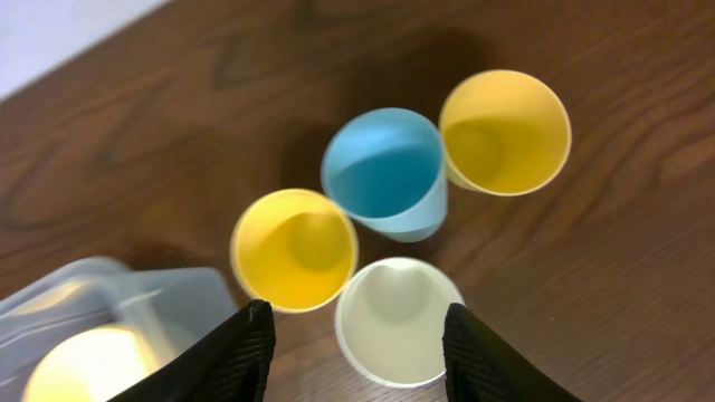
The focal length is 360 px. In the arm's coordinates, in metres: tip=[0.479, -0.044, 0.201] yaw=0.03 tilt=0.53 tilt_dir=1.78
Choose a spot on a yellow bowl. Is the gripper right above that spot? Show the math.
Yellow bowl: at (284, 279)
Going straight down, the gripper lands at: (379, 264)
Error right in the image ≈ -0.066 m
Error up in the image ≈ -0.008 m
Image right, in the arm's axes = (cos(yaw), sin(yaw)) = (cos(0.03), sin(0.03)) = (1.000, 0.030)
Image up, in the arm's axes = (-sin(yaw), cos(yaw)) = (-0.030, 1.000)
Move = error right × image right + error up × image up = -0.066 × (1.000, 0.030) + (-0.008) × (-0.030, 1.000) = (-0.066, -0.010) m
Goal = tip + move = (0.479, -0.044) + (-0.066, -0.010) = (0.413, -0.054) m
Distance to move = √((-0.066)² + (-0.010)²) = 0.067 m
Lined up (within 0.02 m)? 0.067 ≥ 0.02, so no
